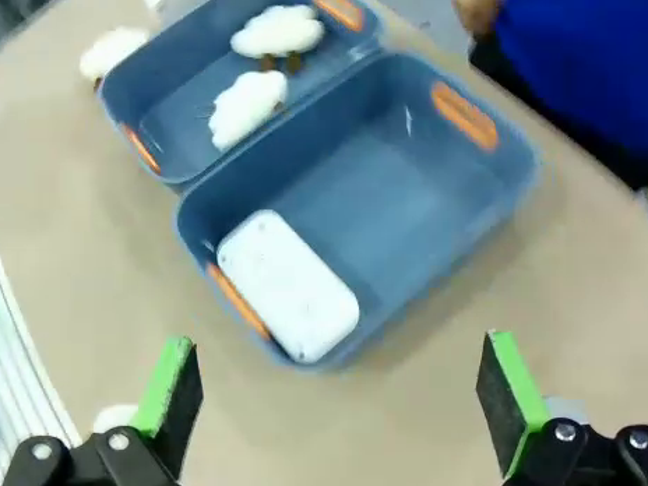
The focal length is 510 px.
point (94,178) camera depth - 57.4 centimeters
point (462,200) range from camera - 47.7 centimeters
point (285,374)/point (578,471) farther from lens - point (285,374)
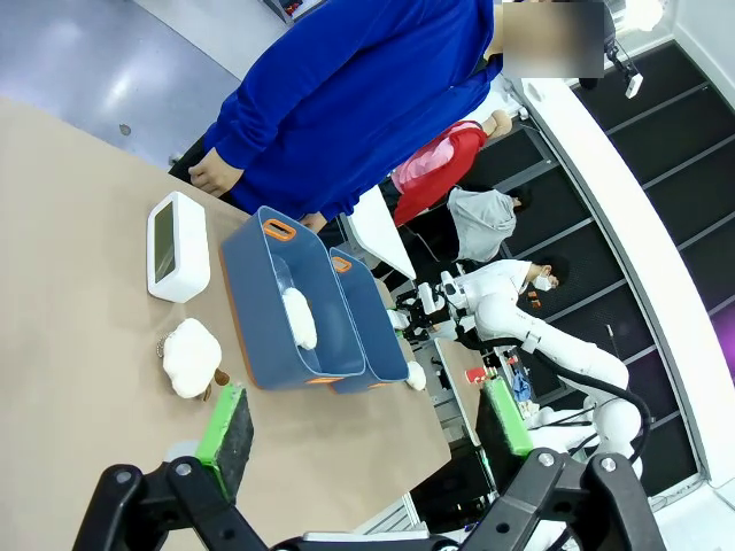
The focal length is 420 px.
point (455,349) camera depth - 237.2 centimeters
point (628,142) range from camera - 388.2 centimeters
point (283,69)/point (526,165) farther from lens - point (526,165)
